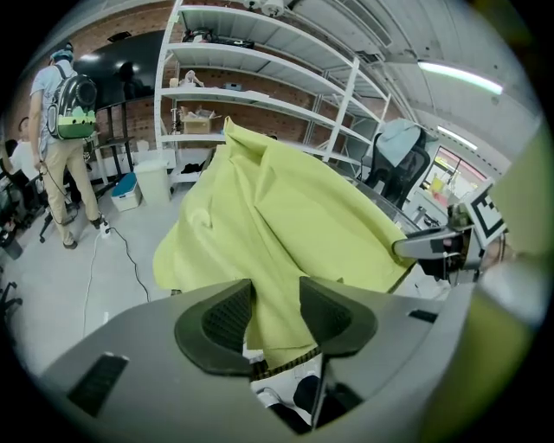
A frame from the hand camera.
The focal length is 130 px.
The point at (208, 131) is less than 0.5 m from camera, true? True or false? false
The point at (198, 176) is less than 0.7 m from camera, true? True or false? false
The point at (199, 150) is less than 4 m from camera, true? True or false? true
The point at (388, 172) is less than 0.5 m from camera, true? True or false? false
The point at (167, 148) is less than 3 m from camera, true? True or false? true
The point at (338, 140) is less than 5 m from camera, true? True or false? true
